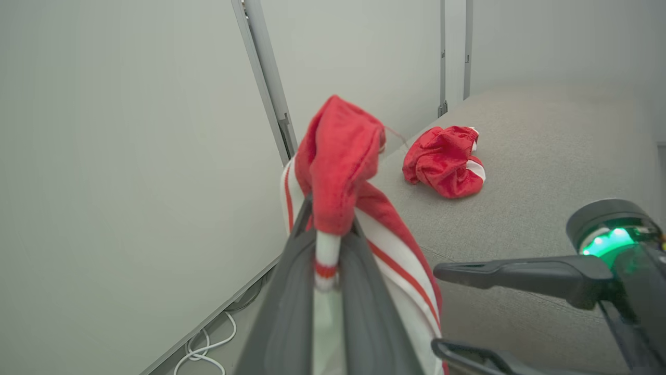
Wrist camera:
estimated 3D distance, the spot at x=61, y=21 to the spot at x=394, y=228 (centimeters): 61
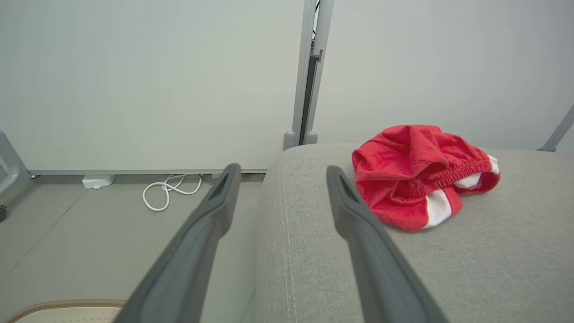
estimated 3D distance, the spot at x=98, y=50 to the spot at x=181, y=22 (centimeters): 24
